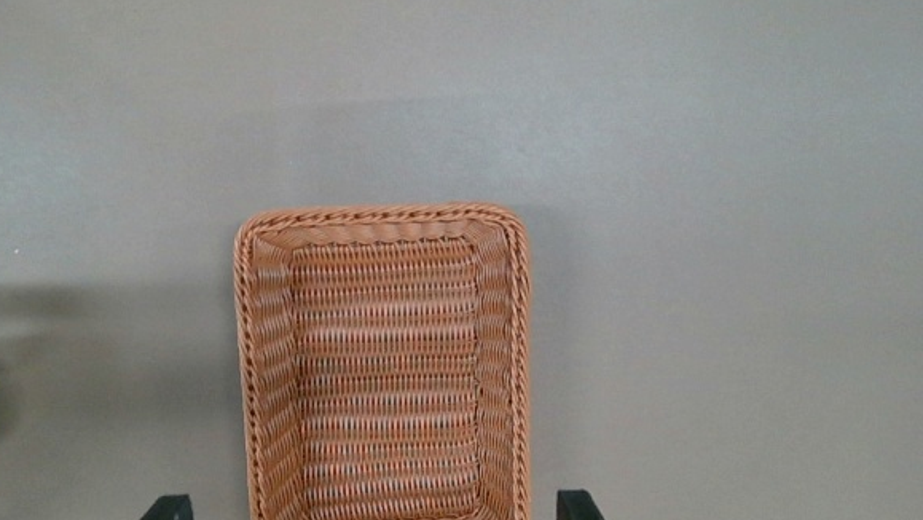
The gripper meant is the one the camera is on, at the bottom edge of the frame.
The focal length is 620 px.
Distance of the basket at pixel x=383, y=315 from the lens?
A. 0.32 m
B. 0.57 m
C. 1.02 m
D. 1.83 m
B
